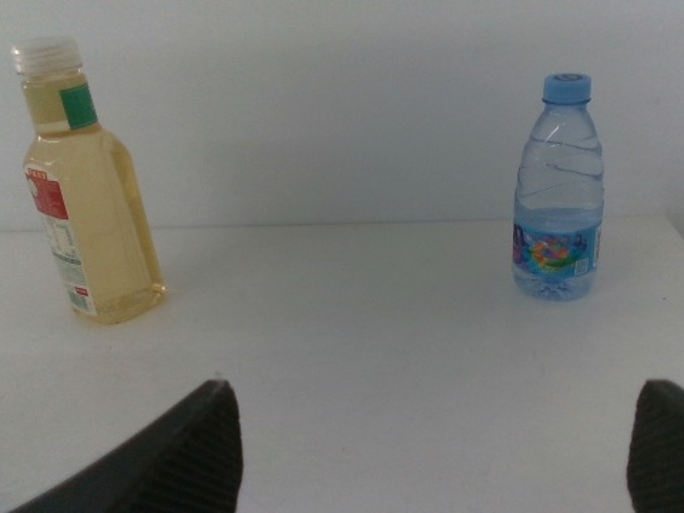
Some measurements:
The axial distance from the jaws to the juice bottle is 33.6 cm.
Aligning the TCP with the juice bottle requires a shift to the left.
